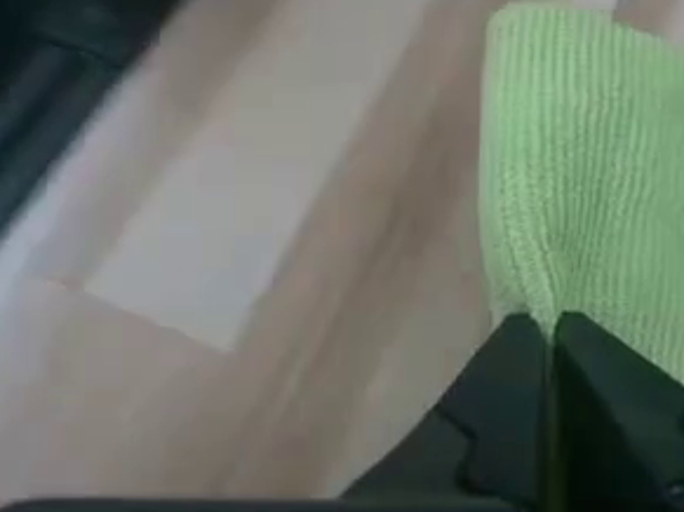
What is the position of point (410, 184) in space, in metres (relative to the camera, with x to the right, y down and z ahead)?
(0.015, -0.015, 0.163)

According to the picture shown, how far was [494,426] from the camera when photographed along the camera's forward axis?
7.0cm

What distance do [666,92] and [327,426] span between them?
0.313 ft

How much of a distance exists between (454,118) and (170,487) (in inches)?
3.69

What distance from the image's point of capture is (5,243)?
166mm

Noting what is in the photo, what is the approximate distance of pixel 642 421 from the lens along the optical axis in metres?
0.070

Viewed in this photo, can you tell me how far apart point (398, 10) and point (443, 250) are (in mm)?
65

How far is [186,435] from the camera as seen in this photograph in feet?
0.480

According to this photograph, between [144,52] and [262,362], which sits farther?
[144,52]

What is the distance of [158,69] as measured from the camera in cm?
18.1

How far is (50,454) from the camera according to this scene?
5.81 inches

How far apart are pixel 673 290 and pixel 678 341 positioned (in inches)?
0.39

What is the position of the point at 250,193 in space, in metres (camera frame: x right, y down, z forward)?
(-0.019, -0.013, 0.166)

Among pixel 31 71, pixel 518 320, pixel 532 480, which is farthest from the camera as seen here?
pixel 31 71

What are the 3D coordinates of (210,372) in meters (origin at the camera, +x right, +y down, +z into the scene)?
(-0.024, 0.022, 0.151)

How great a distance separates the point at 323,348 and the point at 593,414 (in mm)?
76

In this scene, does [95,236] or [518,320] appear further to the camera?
[95,236]

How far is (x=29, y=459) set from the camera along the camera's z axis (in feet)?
0.484

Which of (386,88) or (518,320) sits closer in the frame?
(518,320)

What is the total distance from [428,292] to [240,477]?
0.048 metres

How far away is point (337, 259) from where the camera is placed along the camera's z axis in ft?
0.517

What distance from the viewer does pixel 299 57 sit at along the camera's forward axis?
0.179 m

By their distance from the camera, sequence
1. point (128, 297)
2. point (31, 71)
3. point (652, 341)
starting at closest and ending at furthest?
1. point (652, 341)
2. point (128, 297)
3. point (31, 71)
